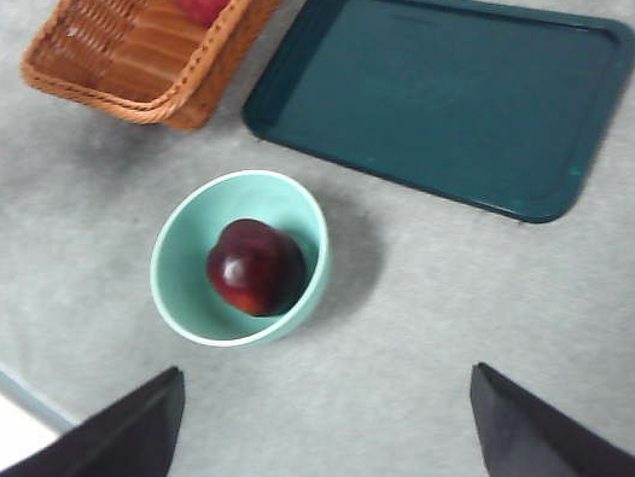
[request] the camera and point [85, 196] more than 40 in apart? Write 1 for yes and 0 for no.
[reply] 0
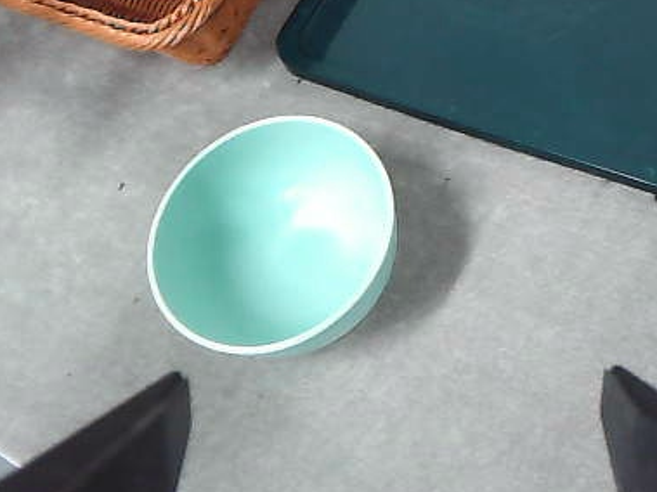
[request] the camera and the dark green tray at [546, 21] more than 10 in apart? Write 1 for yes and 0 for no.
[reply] 1
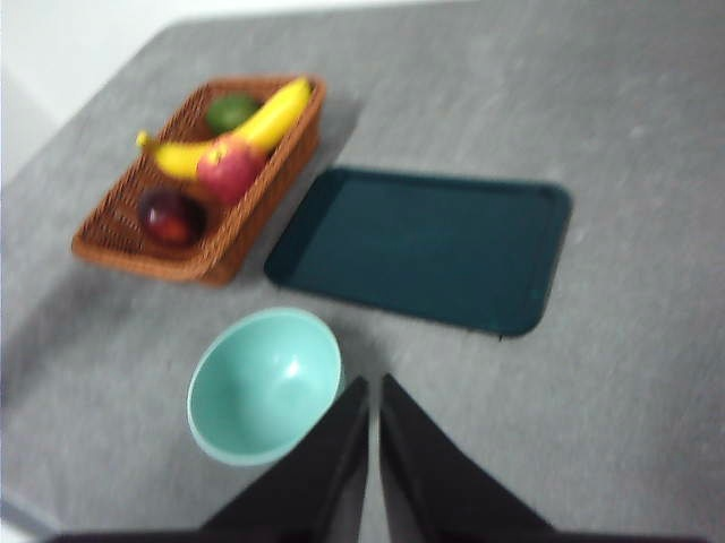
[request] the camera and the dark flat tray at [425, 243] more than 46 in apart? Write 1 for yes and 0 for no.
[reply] 0
